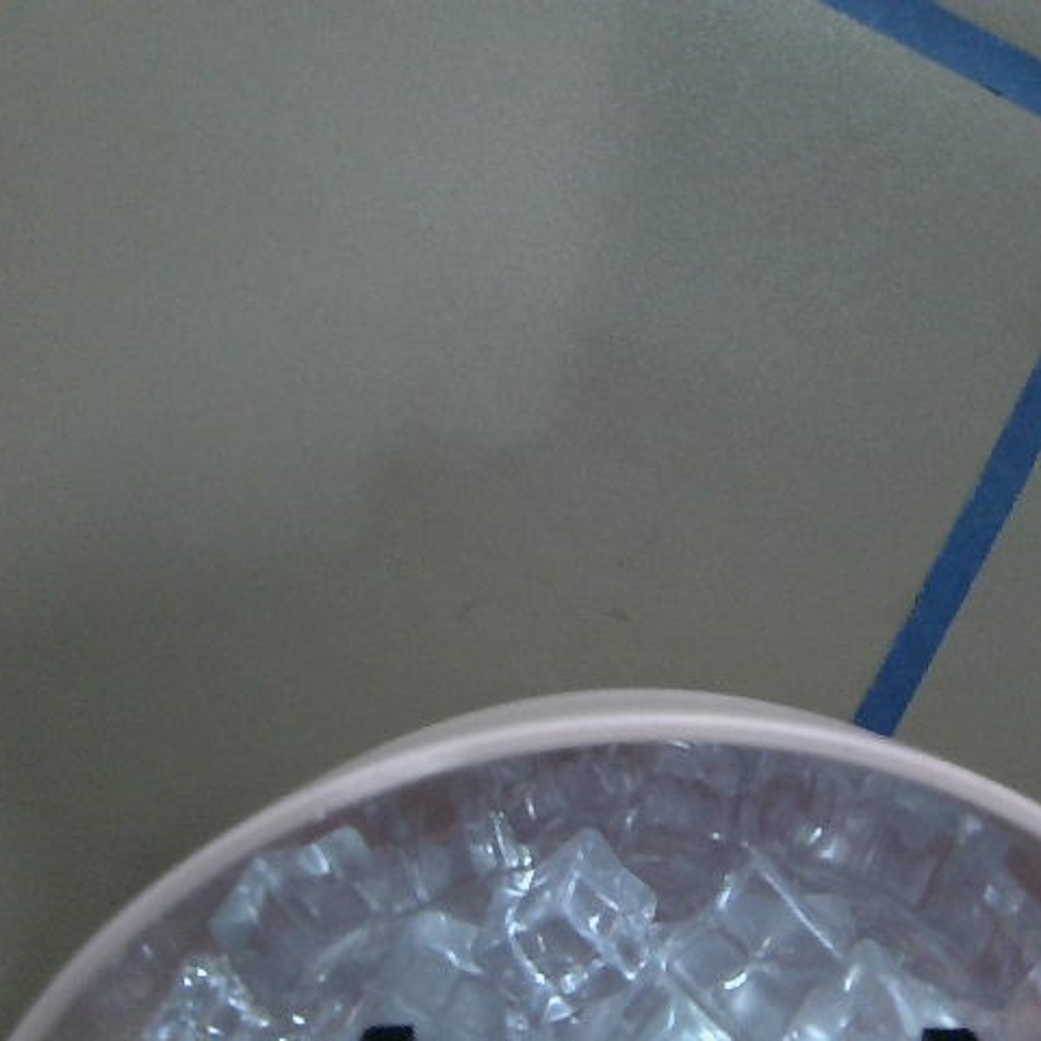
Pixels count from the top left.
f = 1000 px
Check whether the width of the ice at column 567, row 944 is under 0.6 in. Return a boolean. false
